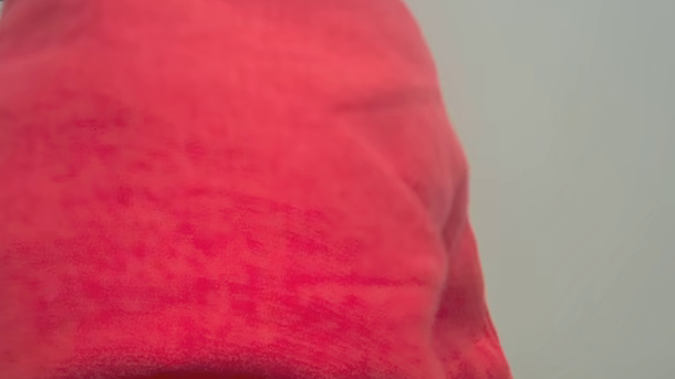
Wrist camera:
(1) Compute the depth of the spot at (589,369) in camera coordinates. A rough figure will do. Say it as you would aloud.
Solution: Sixty-six centimetres
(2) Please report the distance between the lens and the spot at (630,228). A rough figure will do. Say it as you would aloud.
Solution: Sixty-three centimetres
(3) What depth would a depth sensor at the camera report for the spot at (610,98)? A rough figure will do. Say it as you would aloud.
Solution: Sixty-three centimetres
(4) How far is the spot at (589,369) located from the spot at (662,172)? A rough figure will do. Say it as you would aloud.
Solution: Twenty-five centimetres
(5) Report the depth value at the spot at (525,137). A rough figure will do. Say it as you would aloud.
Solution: Sixty-eight centimetres
